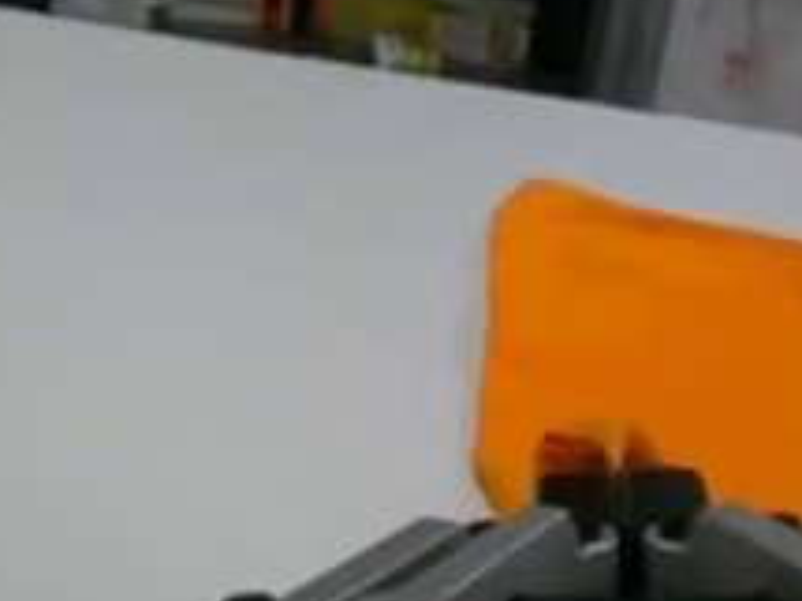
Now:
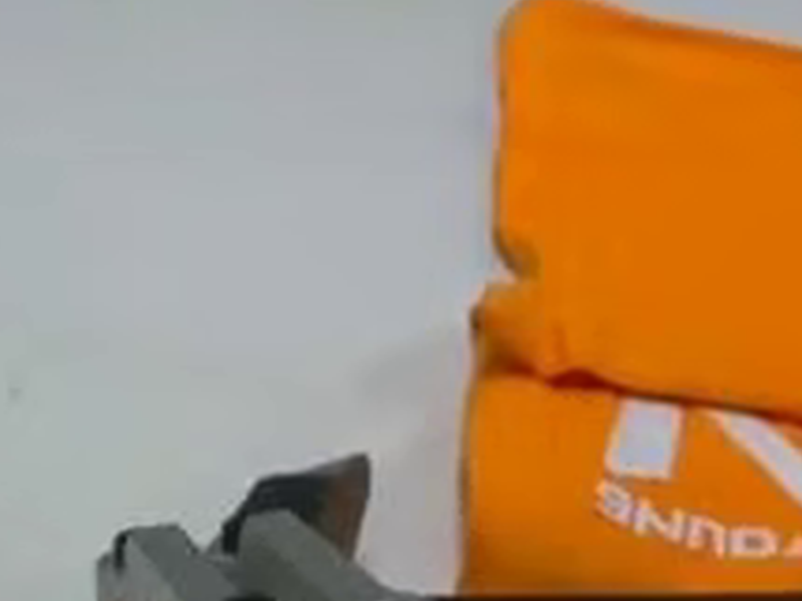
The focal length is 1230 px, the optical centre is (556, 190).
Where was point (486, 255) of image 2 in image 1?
[467, 488]
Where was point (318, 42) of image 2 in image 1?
[306, 243]
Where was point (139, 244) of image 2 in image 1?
[105, 482]
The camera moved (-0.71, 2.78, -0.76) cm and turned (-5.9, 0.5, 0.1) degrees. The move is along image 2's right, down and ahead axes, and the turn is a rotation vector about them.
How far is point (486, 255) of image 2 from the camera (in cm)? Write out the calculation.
In image 1: (467, 488)
Lens distortion: small
With the camera's turn undone = (467, 488) rotated by (5.9, -0.5, -0.1) degrees = (458, 357)
Shift in y = 357 − 255 = 102 px
Pixels from centre = 357 − 190 = 167 px
Depth = (focal length × move down − pixels from centre × move ahead) / shift = (1230 × 2.78 − 167 × (-0.76)) / 102 = (3419.4 − (-126.92)) / 102 = 3546.32 / 102 = 34.8 cm
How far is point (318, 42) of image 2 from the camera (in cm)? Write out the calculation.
In image 1: (306, 243)
Lens distortion: small
With the camera's turn undone = (306, 243) rotated by (5.9, -0.5, -0.1) degrees = (295, 117)
Shift in y = 117 − 42 = 75 px
Pixels from centre = 117 − 190 = -73 px
Depth = (focal length × move down − pixels from centre × move ahead) / shift = (1230 × 2.78 − (-73) × (-0.76)) / 75 = (3419.4 − 55.48) / 75 = 3363.92 / 75 = 44.9 cm
